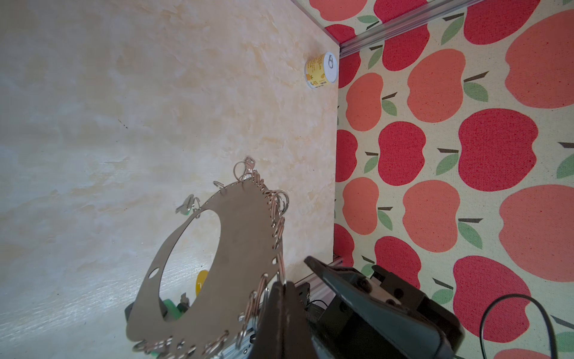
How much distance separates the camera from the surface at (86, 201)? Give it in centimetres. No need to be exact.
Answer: It's 26 centimetres away.
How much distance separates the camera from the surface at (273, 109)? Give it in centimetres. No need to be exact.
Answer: It's 49 centimetres away.
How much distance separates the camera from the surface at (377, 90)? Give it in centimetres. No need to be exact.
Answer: It's 68 centimetres away.
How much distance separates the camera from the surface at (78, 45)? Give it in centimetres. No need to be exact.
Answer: It's 25 centimetres away.
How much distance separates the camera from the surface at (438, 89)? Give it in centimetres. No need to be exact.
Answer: It's 57 centimetres away.
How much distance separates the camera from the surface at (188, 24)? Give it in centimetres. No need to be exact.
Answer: It's 34 centimetres away.
